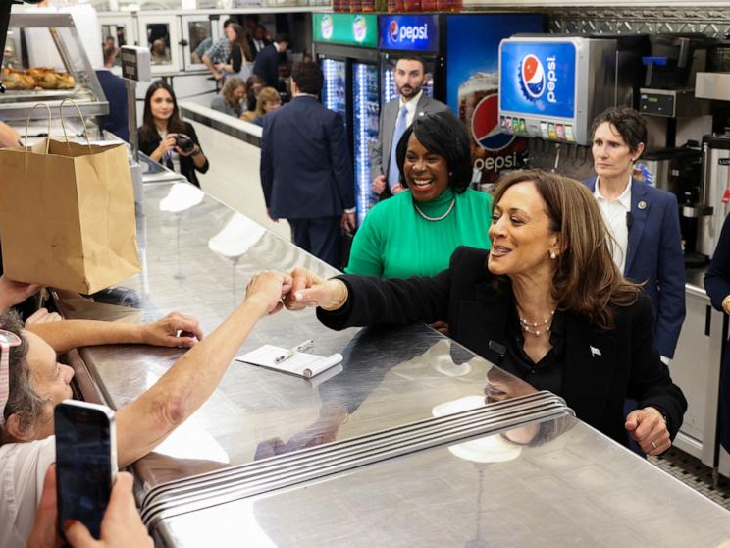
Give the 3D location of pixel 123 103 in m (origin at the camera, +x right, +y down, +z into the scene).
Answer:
(-1.79, -1.26, 6.84)

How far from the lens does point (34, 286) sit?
7.55 feet

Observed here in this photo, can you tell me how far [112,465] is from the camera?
108cm

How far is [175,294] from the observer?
7.77 ft

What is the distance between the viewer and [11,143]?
4.43 m

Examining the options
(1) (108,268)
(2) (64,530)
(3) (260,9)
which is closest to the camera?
(2) (64,530)

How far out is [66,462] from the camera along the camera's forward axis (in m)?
1.07

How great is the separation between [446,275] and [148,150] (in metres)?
4.34

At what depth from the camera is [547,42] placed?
4841mm

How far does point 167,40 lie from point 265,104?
3.63 m

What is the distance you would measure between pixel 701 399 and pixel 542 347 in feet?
6.66

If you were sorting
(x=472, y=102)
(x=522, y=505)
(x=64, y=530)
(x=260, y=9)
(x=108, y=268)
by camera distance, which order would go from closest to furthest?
(x=64, y=530) → (x=522, y=505) → (x=108, y=268) → (x=472, y=102) → (x=260, y=9)

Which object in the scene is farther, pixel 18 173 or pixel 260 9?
pixel 260 9

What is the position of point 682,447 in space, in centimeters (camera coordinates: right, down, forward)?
(142, 78, 409)

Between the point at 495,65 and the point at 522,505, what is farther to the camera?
the point at 495,65

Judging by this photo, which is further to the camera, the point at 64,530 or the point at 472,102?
the point at 472,102

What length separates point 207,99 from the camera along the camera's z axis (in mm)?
12084

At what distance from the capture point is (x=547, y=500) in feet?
4.46

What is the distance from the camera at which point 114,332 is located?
6.57 ft

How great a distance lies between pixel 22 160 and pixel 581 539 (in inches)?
59.8

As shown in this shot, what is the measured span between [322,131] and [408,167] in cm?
321

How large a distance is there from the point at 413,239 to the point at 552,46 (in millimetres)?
2252

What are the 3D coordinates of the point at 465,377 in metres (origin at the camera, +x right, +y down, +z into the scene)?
(0.20, 0.21, 1.82)
